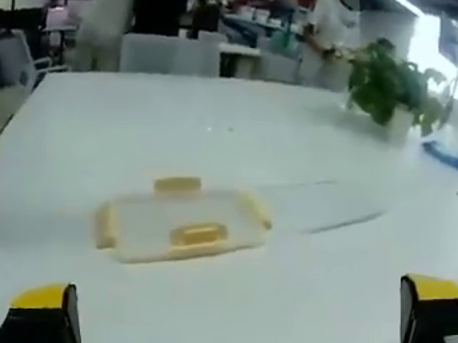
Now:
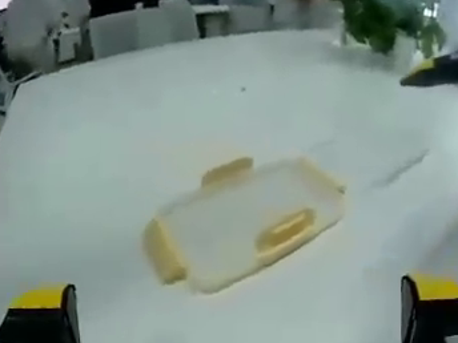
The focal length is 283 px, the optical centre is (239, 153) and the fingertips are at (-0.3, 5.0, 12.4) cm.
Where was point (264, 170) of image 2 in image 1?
[211, 194]
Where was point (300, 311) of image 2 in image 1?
[187, 298]
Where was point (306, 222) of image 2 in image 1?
[218, 235]
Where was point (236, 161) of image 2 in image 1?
[186, 178]
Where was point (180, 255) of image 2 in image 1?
[115, 231]
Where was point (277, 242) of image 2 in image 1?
[189, 242]
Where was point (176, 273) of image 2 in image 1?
[106, 242]
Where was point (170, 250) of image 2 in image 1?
[110, 225]
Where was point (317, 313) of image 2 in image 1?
[200, 304]
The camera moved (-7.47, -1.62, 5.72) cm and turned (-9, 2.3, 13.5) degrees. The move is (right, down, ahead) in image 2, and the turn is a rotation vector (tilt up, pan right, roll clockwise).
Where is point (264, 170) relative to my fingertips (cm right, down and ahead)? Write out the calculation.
Same point in image 1: (211, 194)
Lens distortion: small
With the camera's turn undone = (211, 194) rotated by (9, -2.3, -13.5) degrees = (205, 156)
Disparity in x = 205 - 264 = -59 px
Pixels from centre = 205 - 239 = -34 px
Depth = (focal length * move right - pixels from centre * move ahead) / disparity = (283 * (-7.47) - (-34) * 5.72) / (-59) = (-2114.01 - (-194.48)) / (-59) = -1919.53 / (-59) = 32.5 cm
Right of the camera = (x - centre x) * depth / focal length = (264 - 239) * 32.5 / 283 = 2.9 cm
Down from the camera = (y - centre y) * depth / focal length = (170 - 153) * 32.5 / 283 = 2.0 cm
From the fingertips = (right, down, depth) - fingertips = (2.9, 2.0, 32.5) - (-0.3, 5.0, 12.4) = (3.2, -3.0, 20.1) cm
Would the fingertips close on that exact spot? no
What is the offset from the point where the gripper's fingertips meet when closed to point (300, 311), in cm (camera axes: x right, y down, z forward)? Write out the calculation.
Same point in image 1: (187, 298)
Lens distortion: too large to triangulate
Depth ~ 18.6 cm
Right of the camera ~ 4.6 cm
Down from the camera ~ 12.0 cm
From the fingertips = (right, down, depth) - fingertips = (4.6, 12.0, 18.6) - (-0.3, 5.0, 12.4) = (4.9, 7.0, 6.2) cm
Would the fingertips close on that exact spot? no
